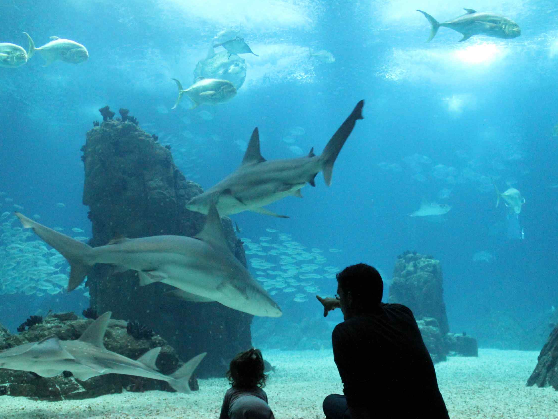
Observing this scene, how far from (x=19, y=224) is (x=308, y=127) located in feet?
105

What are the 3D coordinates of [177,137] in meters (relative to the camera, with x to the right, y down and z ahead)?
(-11.21, -7.88, 44.03)

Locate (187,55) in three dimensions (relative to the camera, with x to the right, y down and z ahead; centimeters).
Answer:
(-604, -1011, 2649)

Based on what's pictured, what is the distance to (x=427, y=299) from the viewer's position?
16.7m

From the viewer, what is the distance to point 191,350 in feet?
30.1

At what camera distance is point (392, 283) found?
18002 millimetres

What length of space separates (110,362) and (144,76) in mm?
30526

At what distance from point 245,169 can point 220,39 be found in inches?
528

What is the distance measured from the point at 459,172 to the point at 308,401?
60.3 m

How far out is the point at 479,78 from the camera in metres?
34.1

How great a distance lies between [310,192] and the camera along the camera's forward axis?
63657 millimetres

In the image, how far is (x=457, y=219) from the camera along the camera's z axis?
6857 cm

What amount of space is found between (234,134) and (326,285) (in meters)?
28.8

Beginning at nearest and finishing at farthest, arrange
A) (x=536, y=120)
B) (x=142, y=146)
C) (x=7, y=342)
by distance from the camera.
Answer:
(x=7, y=342)
(x=142, y=146)
(x=536, y=120)

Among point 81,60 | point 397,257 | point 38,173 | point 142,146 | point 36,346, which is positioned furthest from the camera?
point 38,173

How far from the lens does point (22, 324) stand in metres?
6.78

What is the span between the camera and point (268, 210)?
4834mm

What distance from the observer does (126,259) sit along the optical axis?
3.91 m

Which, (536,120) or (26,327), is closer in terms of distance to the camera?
(26,327)

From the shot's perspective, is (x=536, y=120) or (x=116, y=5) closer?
(x=116, y=5)

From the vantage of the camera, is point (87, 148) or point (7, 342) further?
point (87, 148)

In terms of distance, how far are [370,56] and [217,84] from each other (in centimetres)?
2139

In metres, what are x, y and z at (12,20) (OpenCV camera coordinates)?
(-15.00, -10.58, 22.68)
